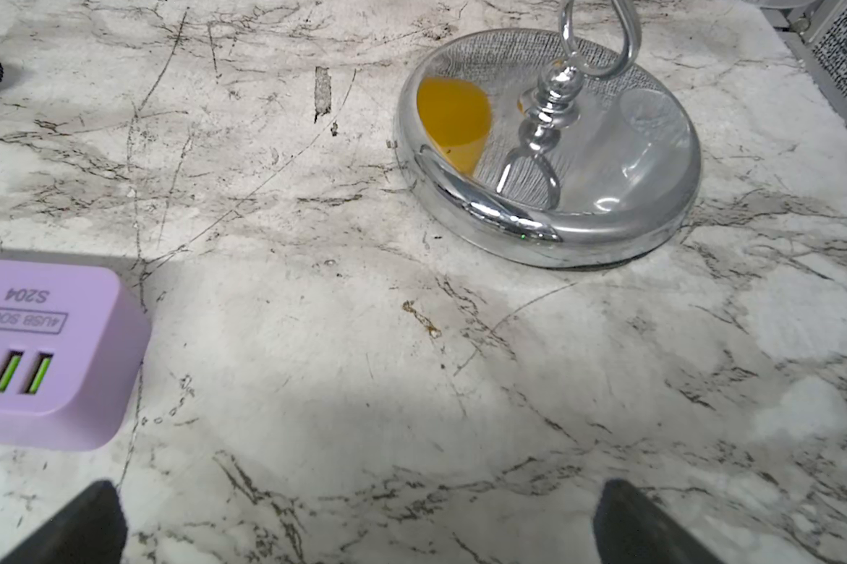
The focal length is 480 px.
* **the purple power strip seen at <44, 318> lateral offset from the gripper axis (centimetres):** left: 10.3
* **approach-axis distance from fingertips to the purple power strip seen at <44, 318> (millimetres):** 65
